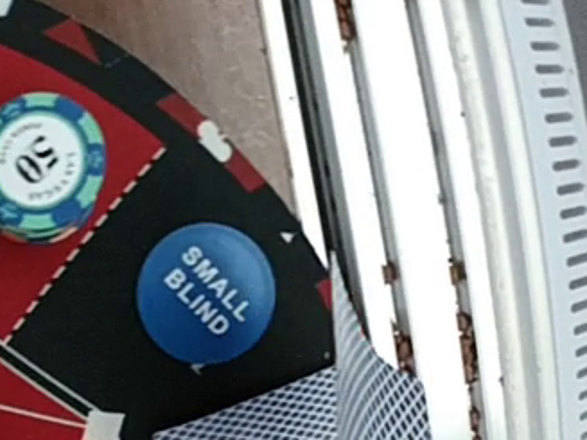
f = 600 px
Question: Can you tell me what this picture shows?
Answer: It shows part of a curved red and black gaming mat with casino-style pieces on it, next to white rails with reddish-brown bits of debris in the grooves.

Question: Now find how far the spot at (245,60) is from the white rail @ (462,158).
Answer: 96 millimeters

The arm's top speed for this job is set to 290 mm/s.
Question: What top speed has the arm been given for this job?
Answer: 290 mm/s

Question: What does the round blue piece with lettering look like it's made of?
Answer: It looks like it is made of plastic.

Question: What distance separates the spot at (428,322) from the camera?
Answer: 235 millimeters

